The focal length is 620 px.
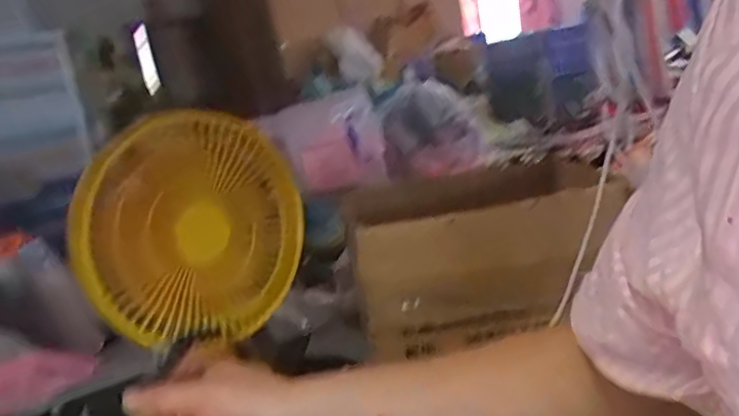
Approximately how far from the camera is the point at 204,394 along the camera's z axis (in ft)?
1.37

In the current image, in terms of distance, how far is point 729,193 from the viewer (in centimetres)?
20.8

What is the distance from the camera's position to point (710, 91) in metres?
0.22

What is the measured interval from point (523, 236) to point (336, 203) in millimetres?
1013

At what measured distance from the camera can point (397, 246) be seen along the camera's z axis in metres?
0.61

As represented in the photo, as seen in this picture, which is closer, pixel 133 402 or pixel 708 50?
pixel 708 50

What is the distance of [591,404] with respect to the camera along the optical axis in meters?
0.39

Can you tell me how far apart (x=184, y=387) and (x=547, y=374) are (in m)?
0.24

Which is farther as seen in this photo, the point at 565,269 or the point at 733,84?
the point at 565,269

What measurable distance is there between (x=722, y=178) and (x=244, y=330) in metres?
0.48

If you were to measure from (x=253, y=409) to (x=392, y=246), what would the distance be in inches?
9.69

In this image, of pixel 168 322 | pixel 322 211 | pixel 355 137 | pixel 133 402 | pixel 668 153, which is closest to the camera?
pixel 668 153

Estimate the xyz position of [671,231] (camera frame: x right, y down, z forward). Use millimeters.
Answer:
(126, 10, 259)

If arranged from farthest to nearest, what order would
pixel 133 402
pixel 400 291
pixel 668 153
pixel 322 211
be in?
1. pixel 322 211
2. pixel 400 291
3. pixel 133 402
4. pixel 668 153

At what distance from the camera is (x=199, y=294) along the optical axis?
21.02 inches

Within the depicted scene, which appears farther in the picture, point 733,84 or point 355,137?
point 355,137

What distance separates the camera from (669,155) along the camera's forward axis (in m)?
0.27

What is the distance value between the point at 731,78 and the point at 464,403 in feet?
0.84

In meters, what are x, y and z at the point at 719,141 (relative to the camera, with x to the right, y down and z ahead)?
(0.120, -0.023, 0.212)

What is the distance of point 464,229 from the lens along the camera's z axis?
0.62 meters

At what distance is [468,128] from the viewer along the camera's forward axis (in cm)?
210.8

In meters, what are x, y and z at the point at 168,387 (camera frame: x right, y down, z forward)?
(-0.138, 0.123, 0.425)

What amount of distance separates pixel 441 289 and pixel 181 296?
257 mm
